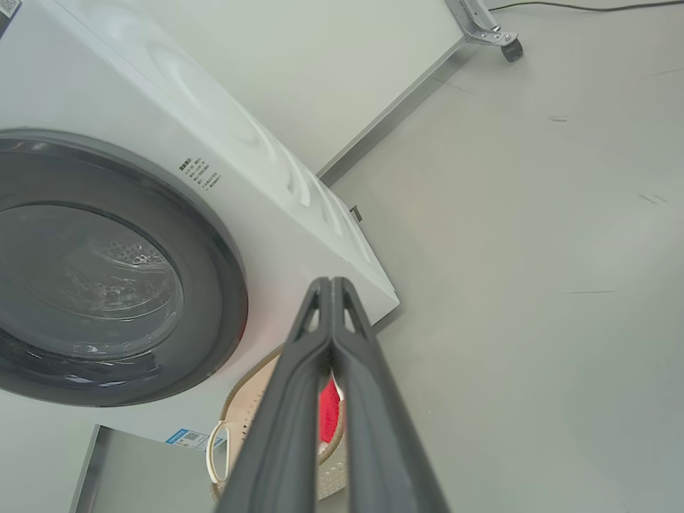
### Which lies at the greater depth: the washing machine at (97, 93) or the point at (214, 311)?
the point at (214, 311)

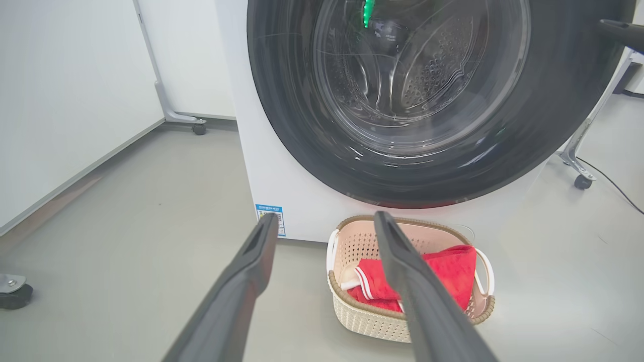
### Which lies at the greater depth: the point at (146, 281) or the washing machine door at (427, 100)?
the point at (146, 281)

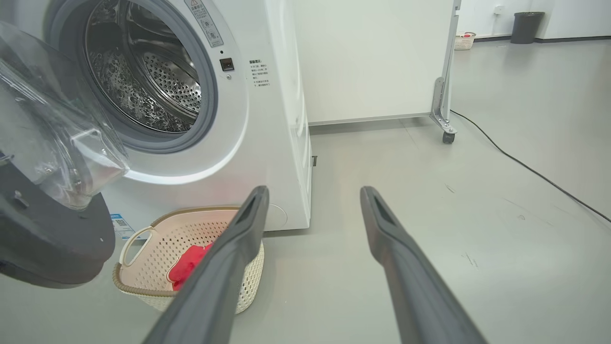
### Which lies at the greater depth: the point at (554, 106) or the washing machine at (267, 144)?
the point at (554, 106)

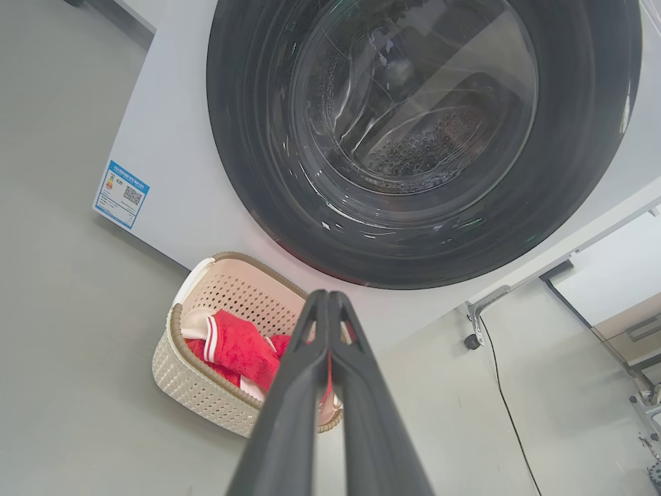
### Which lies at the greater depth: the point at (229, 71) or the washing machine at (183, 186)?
the washing machine at (183, 186)

